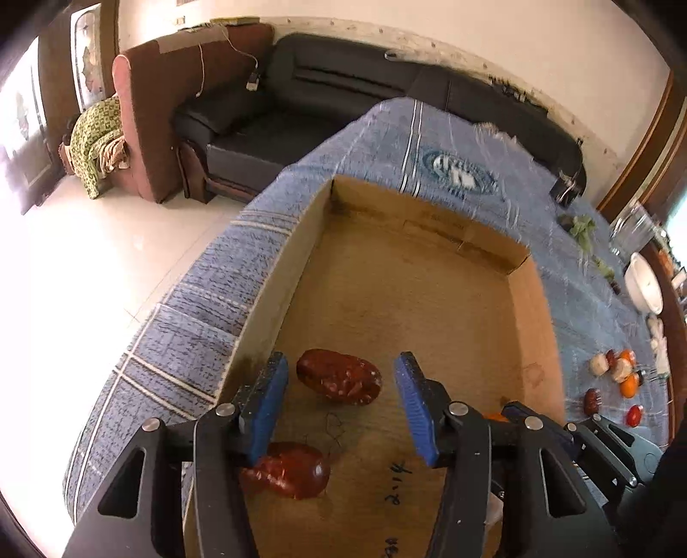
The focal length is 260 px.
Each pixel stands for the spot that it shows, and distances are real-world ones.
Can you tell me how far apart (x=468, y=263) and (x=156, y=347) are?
254 mm

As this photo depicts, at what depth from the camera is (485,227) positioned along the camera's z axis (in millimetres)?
204

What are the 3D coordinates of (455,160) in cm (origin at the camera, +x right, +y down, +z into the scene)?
(17.8, -20.2, 35.3)

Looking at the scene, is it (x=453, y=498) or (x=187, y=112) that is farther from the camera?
(x=187, y=112)

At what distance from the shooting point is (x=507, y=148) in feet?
1.570

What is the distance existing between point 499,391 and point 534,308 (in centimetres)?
8.1

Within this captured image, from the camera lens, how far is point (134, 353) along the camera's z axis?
12.7 cm

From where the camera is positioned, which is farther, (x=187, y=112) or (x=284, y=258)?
(x=187, y=112)

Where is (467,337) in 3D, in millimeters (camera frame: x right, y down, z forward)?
(93, 36, 178)

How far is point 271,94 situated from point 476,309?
1.448m

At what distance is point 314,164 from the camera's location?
262 millimetres

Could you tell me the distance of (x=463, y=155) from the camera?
377mm

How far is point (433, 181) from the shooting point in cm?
29.7

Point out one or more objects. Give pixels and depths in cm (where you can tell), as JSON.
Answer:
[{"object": "red date", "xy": [338, 377], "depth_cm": 12.0}, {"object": "black sofa", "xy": [343, 86], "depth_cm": 100.7}, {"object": "white bowl", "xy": [644, 283]}, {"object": "shallow cardboard box", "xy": [533, 309], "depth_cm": 18.4}]

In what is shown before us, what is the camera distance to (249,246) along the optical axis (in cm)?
18.6

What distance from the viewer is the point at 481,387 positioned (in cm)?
15.7

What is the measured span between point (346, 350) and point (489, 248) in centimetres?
16.3

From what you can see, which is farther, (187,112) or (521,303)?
(187,112)
